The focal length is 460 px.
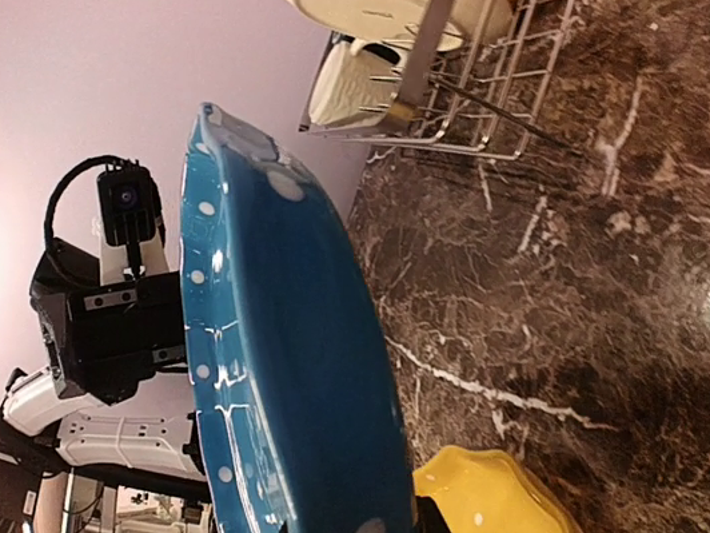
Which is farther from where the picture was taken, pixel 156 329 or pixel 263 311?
pixel 156 329

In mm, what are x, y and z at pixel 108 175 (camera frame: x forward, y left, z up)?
(257, 155, 58)

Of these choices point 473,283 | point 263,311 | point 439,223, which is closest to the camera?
point 263,311

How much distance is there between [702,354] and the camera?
0.139 meters

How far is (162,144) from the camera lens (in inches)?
24.84

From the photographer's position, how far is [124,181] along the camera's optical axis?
0.865ft

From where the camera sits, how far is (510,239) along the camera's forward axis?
0.285 meters

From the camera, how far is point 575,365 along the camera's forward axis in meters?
0.204

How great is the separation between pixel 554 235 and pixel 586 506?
0.147m

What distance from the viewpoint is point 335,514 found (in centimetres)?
6.2

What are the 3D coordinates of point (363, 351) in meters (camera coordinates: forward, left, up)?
(0.071, -0.001, -0.013)

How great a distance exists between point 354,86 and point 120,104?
387 mm

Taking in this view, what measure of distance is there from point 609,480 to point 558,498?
32mm

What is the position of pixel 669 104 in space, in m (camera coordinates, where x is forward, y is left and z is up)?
(0.177, -0.152, 0.080)

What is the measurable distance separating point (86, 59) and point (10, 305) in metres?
0.414

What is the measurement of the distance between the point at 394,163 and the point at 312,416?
501 millimetres

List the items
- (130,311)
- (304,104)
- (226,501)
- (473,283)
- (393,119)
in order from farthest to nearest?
(304,104) > (473,283) > (130,311) > (393,119) > (226,501)

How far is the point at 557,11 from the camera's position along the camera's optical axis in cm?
28.0

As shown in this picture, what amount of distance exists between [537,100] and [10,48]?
2.446 feet

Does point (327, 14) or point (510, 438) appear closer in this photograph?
point (510, 438)

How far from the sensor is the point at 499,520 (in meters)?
0.204

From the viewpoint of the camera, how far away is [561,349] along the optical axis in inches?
8.53

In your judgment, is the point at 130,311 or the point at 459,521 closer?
the point at 459,521
